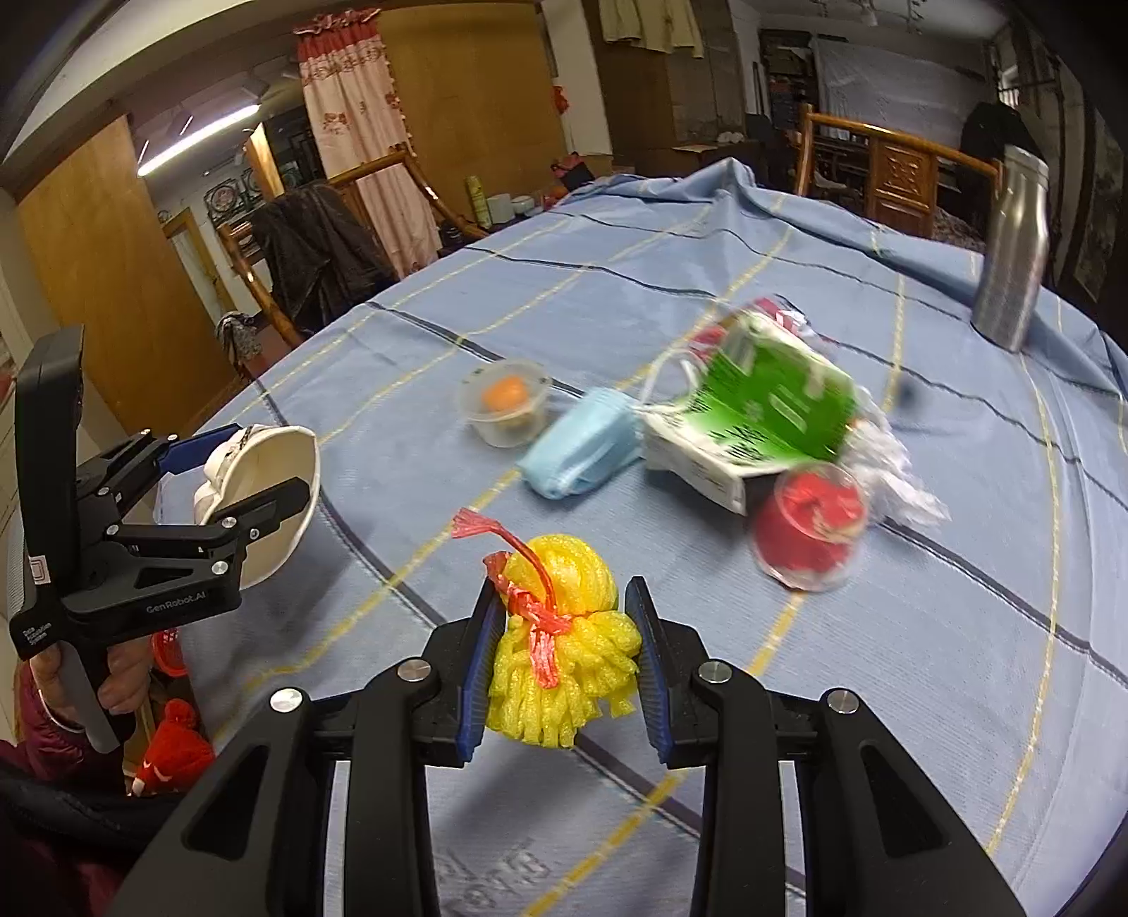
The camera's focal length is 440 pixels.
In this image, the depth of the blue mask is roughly 20.2 centimetres.
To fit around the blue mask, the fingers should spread 3.9 centimetres.
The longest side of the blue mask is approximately 6.1 centimetres.
